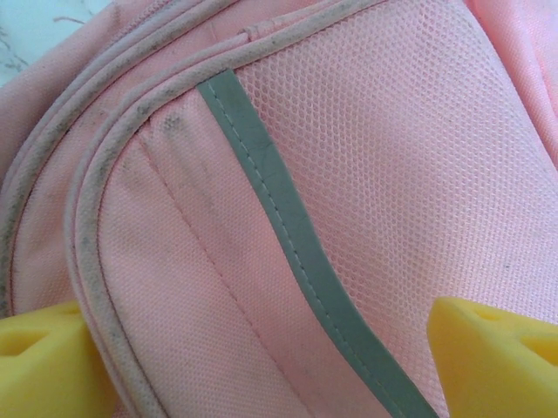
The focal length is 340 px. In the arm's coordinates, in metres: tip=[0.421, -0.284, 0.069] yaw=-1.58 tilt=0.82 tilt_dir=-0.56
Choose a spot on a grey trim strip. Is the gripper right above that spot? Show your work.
Grey trim strip: pixel (288, 235)
Spot straight below the gripper: (280, 314)
Error right in the picture ≈ -0.003 m
Error up in the picture ≈ 0.021 m
Picture right, in the arm's axes = (cos(yaw), sin(yaw)) = (cos(-1.58), sin(-1.58)) = (-0.009, -1.000)
Picture up, in the arm's axes = (-sin(yaw), cos(yaw)) = (1.000, -0.009)
Move = error right × picture right + error up × picture up = -0.003 × (-0.009, -1.000) + 0.021 × (1.000, -0.009) = (0.021, 0.003) m
Goal = tip + move = (0.421, -0.284) + (0.021, 0.003) = (0.442, -0.281) m
Distance to move = √(0.021² + 0.003²) = 0.021 m
Lined up (within 0.02 m)? 0.021 ≥ 0.02, so no
